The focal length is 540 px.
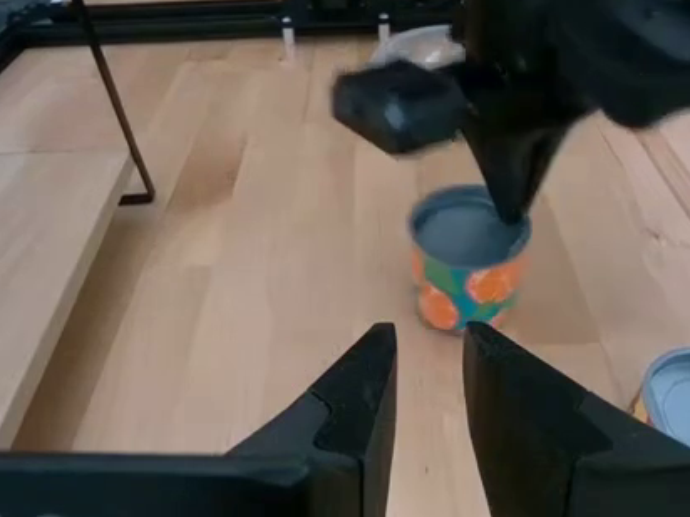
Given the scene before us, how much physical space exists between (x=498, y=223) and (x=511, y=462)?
0.767 ft

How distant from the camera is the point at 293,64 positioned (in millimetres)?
566

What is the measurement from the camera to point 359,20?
1.944 ft

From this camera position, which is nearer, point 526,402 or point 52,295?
point 526,402

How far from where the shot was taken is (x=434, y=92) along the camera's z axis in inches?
7.91

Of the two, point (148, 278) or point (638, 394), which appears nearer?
point (638, 394)

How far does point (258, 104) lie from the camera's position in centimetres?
51.3

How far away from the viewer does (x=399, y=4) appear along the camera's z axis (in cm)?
61.5

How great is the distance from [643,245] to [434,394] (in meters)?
0.18

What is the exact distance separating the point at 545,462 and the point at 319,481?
0.129ft

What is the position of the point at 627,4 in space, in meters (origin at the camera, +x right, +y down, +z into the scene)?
(0.098, -0.089, 0.180)

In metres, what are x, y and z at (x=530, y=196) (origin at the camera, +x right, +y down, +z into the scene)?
(0.098, -0.033, 0.281)

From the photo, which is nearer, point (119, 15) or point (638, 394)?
point (638, 394)

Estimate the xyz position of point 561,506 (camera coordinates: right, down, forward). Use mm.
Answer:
(25, 28, 61)

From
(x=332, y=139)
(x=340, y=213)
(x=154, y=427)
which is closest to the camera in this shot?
(x=154, y=427)

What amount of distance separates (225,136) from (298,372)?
0.837 ft

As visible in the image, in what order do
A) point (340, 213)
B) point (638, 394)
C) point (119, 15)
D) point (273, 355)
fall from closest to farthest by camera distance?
point (638, 394)
point (273, 355)
point (340, 213)
point (119, 15)

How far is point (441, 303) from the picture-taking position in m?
0.29

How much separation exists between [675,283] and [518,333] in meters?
0.11

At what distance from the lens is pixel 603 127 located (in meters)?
0.45

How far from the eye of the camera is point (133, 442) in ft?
0.91

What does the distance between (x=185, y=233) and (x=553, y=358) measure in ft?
0.84

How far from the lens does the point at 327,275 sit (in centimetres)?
35.1
